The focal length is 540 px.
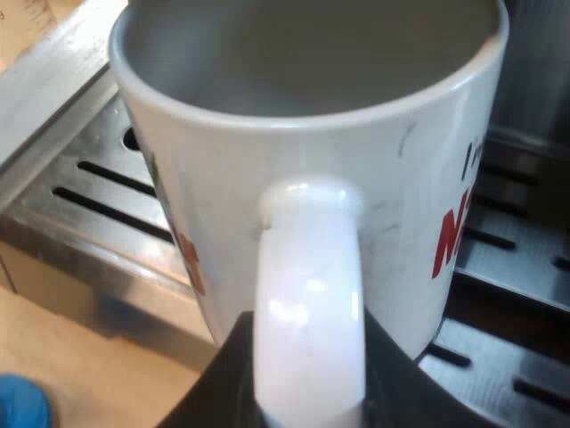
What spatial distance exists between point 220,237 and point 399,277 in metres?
0.04

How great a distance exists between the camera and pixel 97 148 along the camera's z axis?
0.24 metres

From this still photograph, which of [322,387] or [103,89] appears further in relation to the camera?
[103,89]

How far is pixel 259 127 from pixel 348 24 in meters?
0.07

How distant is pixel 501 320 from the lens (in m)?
0.18

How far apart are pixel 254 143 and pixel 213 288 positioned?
51mm

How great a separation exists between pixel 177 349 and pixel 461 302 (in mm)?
108

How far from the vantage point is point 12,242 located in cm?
22.0

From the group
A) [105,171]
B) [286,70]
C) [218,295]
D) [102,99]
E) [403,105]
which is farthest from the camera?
[102,99]

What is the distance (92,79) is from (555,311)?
0.768ft

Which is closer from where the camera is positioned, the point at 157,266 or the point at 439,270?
the point at 439,270

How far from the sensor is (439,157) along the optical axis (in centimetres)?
10.9

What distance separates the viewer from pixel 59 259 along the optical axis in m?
0.21

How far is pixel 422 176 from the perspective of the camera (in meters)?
0.11

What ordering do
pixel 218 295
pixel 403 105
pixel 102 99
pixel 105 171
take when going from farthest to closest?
pixel 102 99, pixel 105 171, pixel 218 295, pixel 403 105

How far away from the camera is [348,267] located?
0.284 feet

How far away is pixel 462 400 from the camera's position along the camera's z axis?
162mm

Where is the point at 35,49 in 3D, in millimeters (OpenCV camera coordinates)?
(-139, -94, 296)

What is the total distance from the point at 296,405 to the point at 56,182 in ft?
0.62

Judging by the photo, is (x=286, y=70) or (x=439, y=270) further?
(x=286, y=70)

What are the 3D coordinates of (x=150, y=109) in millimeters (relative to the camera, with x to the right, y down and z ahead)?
(-27, -22, 103)

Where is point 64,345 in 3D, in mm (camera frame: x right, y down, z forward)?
(-104, 55, 250)

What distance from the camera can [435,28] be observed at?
140 mm
